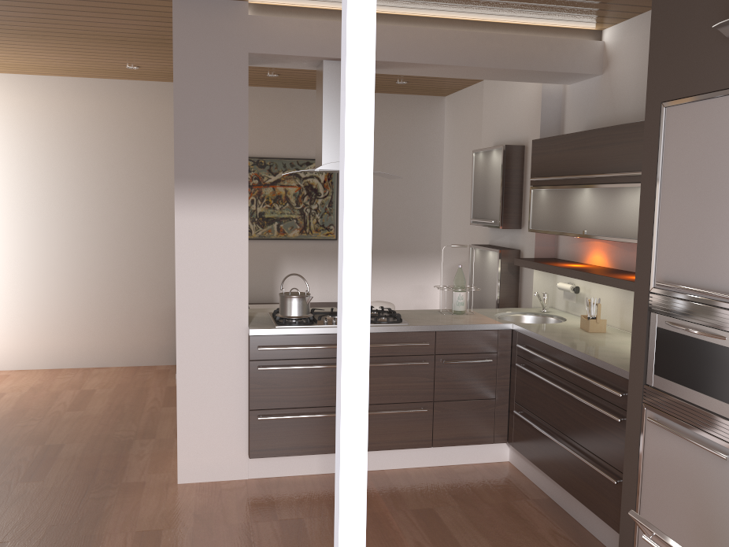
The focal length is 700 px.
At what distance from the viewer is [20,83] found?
6252 mm

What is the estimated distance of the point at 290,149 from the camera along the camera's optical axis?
684 centimetres

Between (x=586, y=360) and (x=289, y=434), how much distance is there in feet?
5.61

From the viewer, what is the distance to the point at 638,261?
295 centimetres

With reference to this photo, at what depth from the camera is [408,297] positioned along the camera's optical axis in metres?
7.27

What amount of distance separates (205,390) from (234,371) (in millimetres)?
194

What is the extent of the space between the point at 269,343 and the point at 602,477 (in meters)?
1.87

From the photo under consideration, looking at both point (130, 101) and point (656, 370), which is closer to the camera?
point (656, 370)

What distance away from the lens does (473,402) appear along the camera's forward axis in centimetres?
426

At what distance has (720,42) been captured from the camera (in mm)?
2474

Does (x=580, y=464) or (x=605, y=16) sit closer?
(x=580, y=464)

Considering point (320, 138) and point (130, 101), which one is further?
point (130, 101)

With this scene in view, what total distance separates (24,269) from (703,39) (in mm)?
5894

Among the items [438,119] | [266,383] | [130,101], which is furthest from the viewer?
[438,119]

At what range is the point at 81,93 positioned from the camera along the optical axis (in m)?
6.37

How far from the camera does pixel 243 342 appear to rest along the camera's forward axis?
3.99 meters

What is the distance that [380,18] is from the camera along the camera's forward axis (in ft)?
13.1

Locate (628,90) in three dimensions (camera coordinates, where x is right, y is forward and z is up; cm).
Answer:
(152, 403, 105)

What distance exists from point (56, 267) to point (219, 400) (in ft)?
10.9

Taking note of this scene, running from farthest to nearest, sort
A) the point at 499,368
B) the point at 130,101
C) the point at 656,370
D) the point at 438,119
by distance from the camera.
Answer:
the point at 438,119
the point at 130,101
the point at 499,368
the point at 656,370

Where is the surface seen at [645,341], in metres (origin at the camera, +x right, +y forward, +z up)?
(1.17, 2.91, -0.28)

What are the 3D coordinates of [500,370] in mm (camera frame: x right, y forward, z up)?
(831, 4275, -593)

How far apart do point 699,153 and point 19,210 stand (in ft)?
19.0
